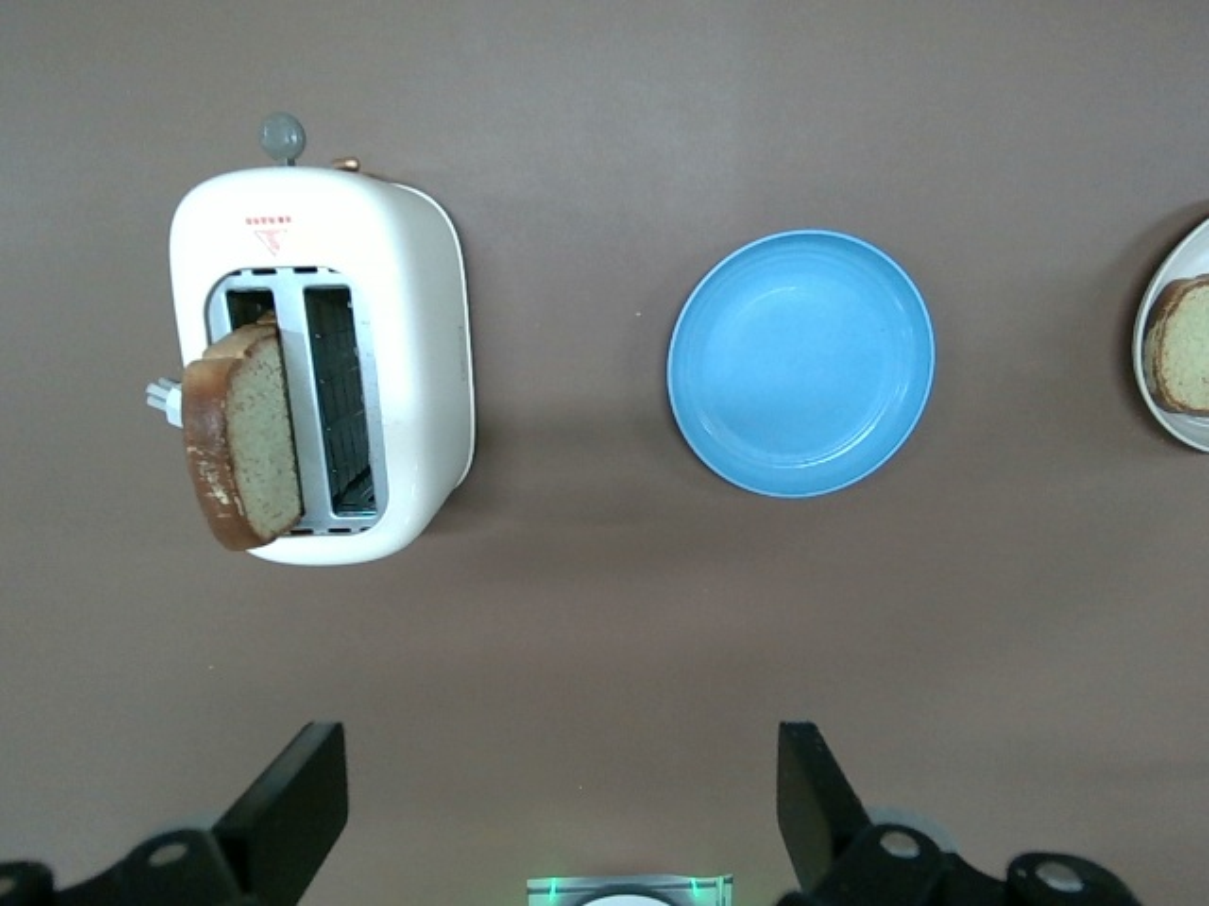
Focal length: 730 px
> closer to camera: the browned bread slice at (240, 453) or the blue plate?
The browned bread slice
